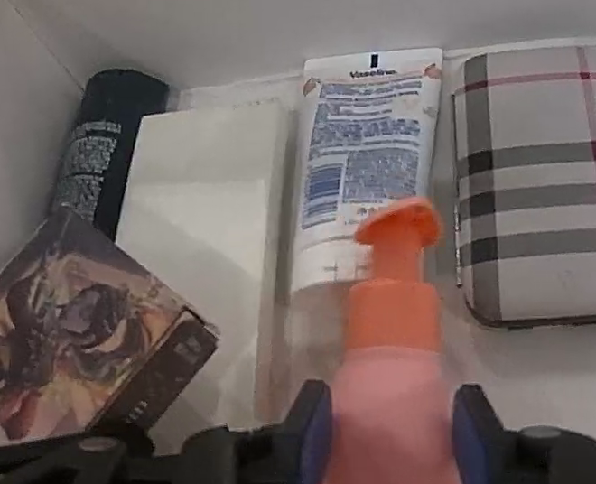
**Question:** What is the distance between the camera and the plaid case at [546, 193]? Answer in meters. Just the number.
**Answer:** 0.205

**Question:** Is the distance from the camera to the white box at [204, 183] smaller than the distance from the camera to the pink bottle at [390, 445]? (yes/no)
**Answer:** no

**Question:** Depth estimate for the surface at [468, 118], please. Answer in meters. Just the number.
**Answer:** 0.231

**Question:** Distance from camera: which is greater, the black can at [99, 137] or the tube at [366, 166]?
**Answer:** black can

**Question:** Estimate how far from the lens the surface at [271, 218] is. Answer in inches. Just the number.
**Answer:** 9.0

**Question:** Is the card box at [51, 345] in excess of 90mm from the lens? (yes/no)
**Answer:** yes

